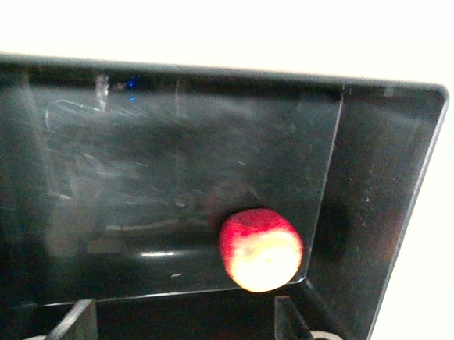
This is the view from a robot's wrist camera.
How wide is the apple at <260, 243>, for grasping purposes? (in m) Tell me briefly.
The apple at <260, 243> is approximately 0.073 metres in width.
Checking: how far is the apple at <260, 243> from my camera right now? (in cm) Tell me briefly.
The distance from the camera to the apple at <260, 243> is 25.9 centimetres.
